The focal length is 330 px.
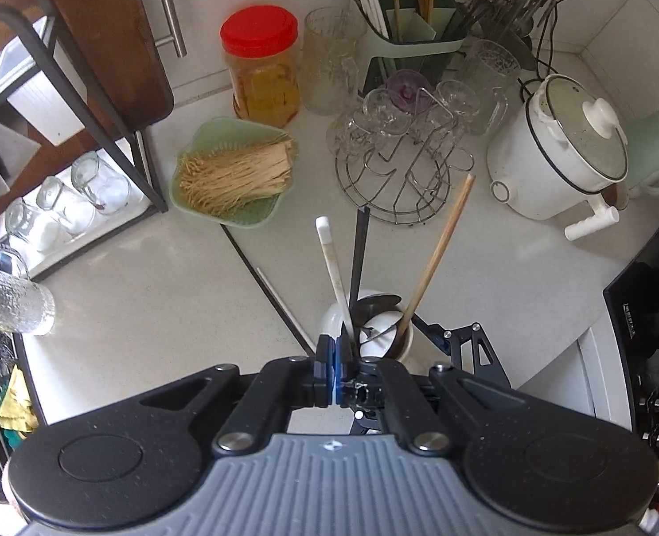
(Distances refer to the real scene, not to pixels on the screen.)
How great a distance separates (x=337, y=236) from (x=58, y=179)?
1.237 ft

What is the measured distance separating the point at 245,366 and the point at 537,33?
887mm

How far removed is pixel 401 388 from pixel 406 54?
42.5 cm

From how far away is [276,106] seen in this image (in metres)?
0.41

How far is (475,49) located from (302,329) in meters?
0.44

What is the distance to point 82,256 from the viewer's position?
0.38 metres

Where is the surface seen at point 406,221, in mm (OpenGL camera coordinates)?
(103, 62, -441)

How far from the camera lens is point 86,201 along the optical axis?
1.179 feet

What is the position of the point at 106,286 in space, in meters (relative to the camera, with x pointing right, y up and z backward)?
(-0.295, -0.024, -0.375)

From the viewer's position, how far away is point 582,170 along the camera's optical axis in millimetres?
318

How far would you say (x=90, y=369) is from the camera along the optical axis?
0.35 metres

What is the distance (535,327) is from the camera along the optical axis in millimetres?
433

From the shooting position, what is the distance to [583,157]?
0.988ft

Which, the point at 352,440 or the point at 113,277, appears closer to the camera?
the point at 352,440

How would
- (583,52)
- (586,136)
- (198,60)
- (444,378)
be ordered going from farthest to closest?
1. (583,52)
2. (198,60)
3. (586,136)
4. (444,378)

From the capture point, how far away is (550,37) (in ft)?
1.83

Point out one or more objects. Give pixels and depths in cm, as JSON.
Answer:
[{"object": "white chopstick", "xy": [284, 307], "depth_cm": 39.8}, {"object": "red-lidded jar", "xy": [262, 62], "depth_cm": 32.6}, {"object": "white electric pot", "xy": [556, 151], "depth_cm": 32.8}, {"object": "green utensil holder", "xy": [415, 44], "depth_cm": 35.1}]
